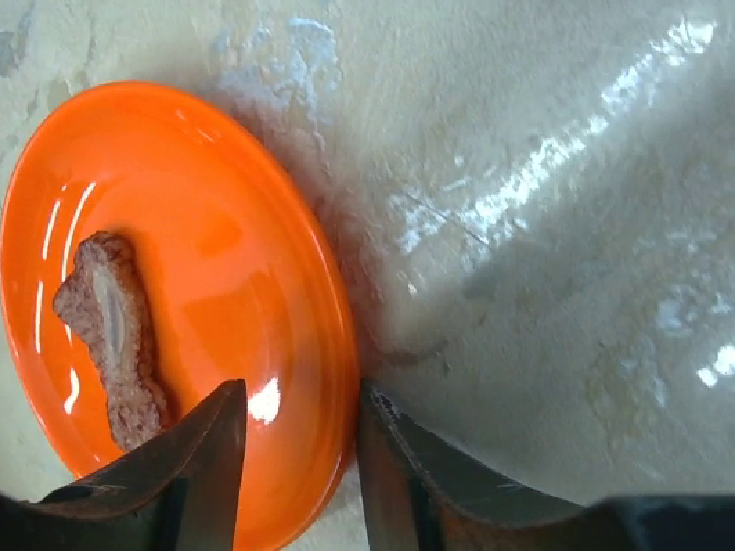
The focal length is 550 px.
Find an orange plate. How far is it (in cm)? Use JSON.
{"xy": [136, 159], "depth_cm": 16.4}
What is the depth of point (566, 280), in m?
0.117
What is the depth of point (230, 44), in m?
0.148
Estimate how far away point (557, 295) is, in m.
0.119
